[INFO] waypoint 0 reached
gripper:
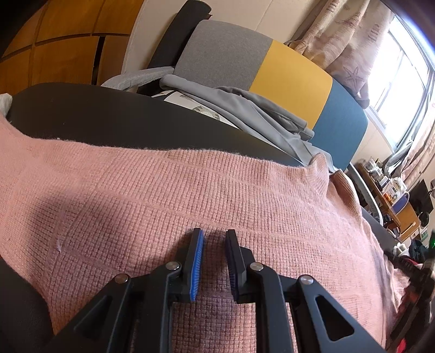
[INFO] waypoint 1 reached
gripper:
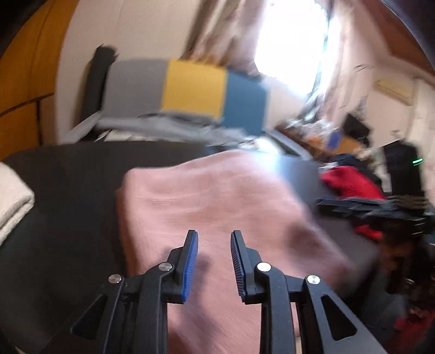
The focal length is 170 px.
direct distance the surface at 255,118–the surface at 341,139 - 158 centimeters
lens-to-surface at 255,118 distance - 112 centimeters
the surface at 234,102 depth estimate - 101 centimeters
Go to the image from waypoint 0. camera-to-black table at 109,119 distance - 19 centimeters
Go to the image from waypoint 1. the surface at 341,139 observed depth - 174 centimeters
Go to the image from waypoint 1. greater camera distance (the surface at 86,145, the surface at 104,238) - the surface at 86,145
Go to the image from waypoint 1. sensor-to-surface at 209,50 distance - 85 centimeters
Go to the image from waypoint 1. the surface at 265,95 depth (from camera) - 108 centimeters
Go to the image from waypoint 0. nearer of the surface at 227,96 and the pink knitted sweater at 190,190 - the pink knitted sweater at 190,190
